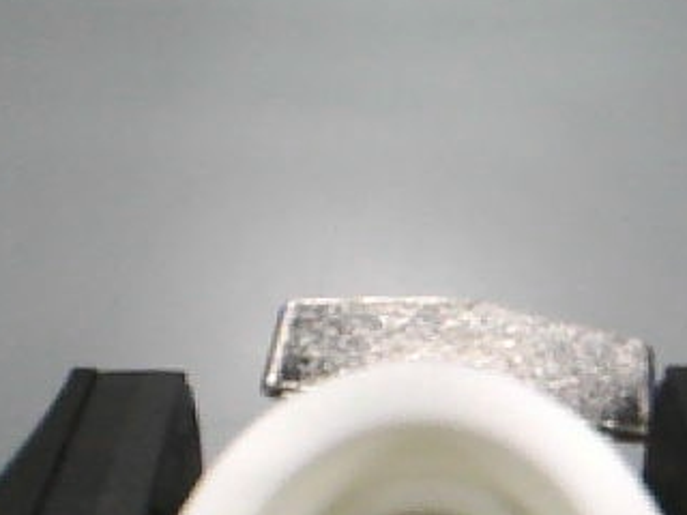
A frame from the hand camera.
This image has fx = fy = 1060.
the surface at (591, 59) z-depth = 158.9 centimetres.
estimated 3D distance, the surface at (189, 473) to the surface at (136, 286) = 129.0 centimetres.
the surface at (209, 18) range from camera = 162.7 centimetres.
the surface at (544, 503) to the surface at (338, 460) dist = 2.0 centimetres.
